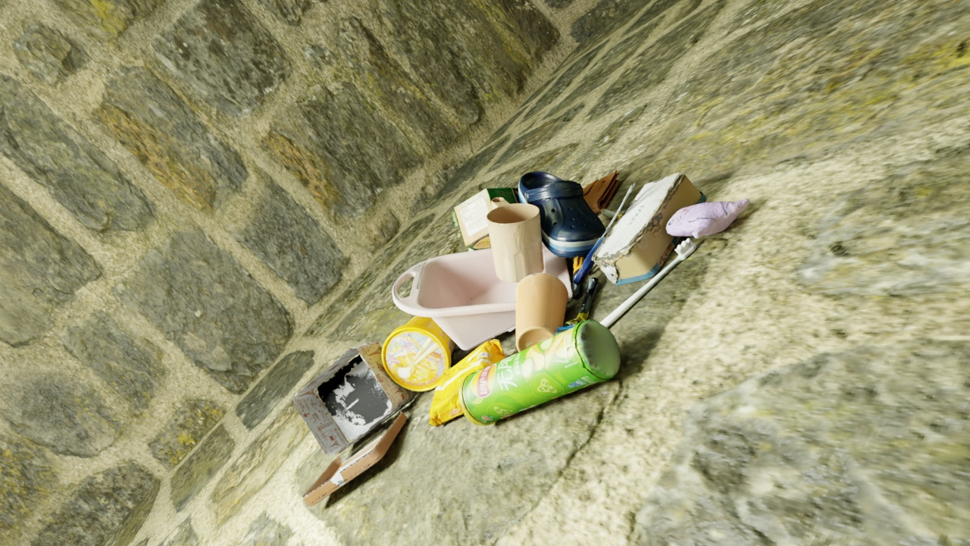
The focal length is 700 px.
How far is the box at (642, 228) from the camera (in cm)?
95.8
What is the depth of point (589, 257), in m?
1.01
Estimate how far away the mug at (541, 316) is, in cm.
97.2
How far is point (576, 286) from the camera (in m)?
1.06
